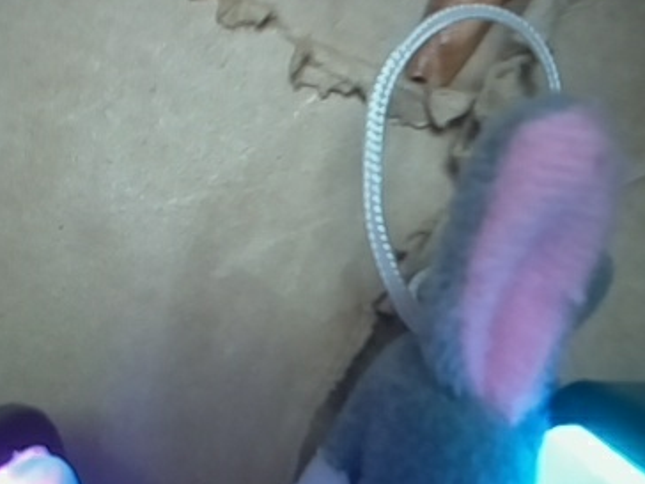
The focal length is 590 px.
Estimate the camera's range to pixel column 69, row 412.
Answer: 76 mm
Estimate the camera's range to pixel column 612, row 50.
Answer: 89 mm
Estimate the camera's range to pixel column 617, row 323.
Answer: 90 mm
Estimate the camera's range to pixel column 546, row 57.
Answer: 87 mm
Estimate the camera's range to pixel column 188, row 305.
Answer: 79 mm
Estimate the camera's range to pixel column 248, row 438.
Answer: 80 mm
